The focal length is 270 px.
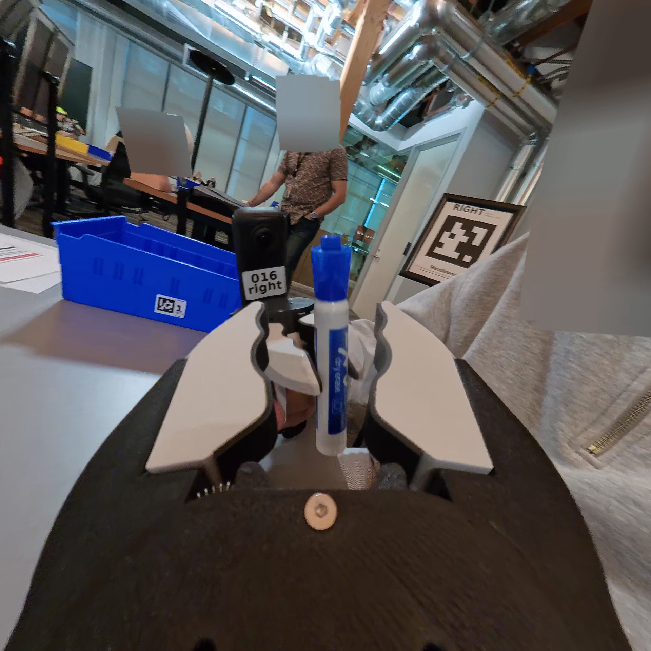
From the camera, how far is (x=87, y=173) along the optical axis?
8.943 ft

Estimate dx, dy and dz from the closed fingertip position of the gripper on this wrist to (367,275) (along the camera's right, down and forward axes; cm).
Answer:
(64.2, -75.5, 400.0)

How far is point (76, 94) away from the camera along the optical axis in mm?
4066

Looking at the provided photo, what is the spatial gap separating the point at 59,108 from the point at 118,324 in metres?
5.911

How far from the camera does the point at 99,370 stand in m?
0.287

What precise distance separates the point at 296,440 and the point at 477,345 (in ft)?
0.753

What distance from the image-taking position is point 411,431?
6.8 cm

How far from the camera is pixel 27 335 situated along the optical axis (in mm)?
293

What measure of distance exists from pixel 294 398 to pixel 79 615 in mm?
191

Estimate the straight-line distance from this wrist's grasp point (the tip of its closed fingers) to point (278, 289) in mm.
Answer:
133

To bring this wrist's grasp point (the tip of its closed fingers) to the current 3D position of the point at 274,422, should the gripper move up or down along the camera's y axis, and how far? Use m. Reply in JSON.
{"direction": "down", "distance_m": 0.038}

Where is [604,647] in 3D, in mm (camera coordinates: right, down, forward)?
(40, 46, 39)

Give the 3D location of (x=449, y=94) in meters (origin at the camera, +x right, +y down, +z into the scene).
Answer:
(1.403, -2.612, 3.083)

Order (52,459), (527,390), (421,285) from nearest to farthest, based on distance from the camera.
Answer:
(52,459) < (527,390) < (421,285)

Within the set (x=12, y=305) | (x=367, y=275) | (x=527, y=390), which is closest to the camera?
(x=527, y=390)

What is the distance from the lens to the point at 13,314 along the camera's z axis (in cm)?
31.4

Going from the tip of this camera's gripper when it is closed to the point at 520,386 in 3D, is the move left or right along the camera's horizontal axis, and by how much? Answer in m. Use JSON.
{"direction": "right", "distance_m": 0.199}

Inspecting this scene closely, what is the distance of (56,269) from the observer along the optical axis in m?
0.446

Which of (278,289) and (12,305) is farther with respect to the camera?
(12,305)

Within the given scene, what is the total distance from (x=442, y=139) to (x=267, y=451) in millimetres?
4001

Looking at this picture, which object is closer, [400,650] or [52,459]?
[400,650]

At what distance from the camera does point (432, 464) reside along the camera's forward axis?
0.062 meters

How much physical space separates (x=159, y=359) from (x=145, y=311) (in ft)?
0.368

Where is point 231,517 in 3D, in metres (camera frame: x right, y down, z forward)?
(-0.017, 0.035, 0.049)

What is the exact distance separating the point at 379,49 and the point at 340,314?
332.1cm

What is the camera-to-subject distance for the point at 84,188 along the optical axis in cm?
275.4

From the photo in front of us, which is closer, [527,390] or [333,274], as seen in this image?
[333,274]
